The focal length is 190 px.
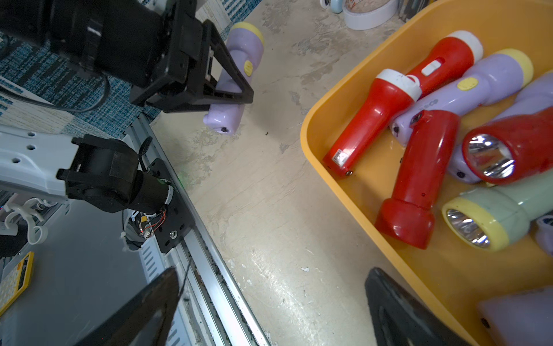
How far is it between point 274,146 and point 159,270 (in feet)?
0.90

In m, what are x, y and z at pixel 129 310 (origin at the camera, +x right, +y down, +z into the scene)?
(-0.051, 0.046, 0.068)

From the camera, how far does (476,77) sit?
0.20 meters

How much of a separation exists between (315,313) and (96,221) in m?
0.51

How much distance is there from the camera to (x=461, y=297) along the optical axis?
17.6cm

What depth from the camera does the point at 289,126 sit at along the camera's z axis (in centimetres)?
33.0

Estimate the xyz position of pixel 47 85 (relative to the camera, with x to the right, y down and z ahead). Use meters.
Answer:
(-0.503, -0.178, 0.433)

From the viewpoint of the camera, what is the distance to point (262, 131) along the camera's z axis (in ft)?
1.15

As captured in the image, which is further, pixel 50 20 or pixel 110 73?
pixel 110 73

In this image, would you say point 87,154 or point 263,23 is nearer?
point 87,154

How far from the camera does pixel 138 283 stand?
13.08 inches

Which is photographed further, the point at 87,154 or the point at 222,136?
the point at 222,136

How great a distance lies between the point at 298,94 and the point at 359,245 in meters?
0.25

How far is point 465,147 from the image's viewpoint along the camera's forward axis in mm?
172

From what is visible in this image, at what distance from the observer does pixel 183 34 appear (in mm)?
159

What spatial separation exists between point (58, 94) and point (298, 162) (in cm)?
58.1

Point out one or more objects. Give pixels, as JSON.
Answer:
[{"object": "lavender flashlight", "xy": [242, 45]}]

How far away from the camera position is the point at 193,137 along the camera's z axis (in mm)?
424
